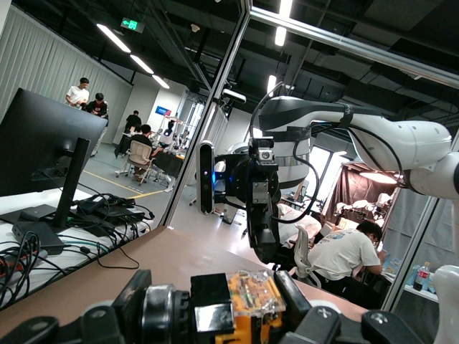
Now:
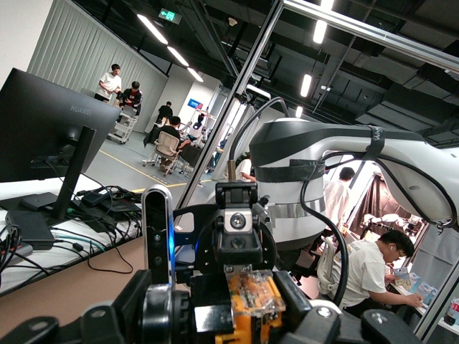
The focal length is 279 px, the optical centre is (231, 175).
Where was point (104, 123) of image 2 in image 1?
[94, 133]
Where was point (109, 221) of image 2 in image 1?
[108, 225]
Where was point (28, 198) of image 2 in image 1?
[27, 211]
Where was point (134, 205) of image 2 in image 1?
[126, 210]
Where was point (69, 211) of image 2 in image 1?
[69, 220]
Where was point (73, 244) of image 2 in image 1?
[80, 248]
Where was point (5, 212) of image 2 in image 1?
[9, 224]
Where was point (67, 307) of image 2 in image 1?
[90, 300]
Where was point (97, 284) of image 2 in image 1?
[111, 280]
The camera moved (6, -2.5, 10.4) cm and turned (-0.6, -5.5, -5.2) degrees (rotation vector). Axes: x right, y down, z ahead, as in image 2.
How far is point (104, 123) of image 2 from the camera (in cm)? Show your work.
In image 1: (94, 133)
Lens distortion: small
Corrected for the turn = (94, 133) rotated by (0.6, 5.5, 5.2) degrees = (130, 121)
Shift in x = 130 - 104 = 26 px
Pixels from centre = 130 - 231 = -101 px
Depth = (focal length * move right - pixels from centre * move ahead) / shift = (279 * 6 - (-101) * 10.4) / 26 = (1674 - (-1050.4)) / 26 = 2724.4 / 26 = 104.8 cm
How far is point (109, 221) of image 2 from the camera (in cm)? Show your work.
In image 1: (108, 225)
Lens distortion: small
Corrected for the turn = (108, 225) rotated by (0.6, 5.5, 5.2) degrees = (135, 210)
Shift in x = 135 - 109 = 26 px
Pixels from centre = 135 - 231 = -96 px
Depth = (focal length * move right - pixels from centre * move ahead) / shift = (279 * 6 - (-96) * 10.4) / 26 = (1674 - (-998.4)) / 26 = 2672.4 / 26 = 102.8 cm
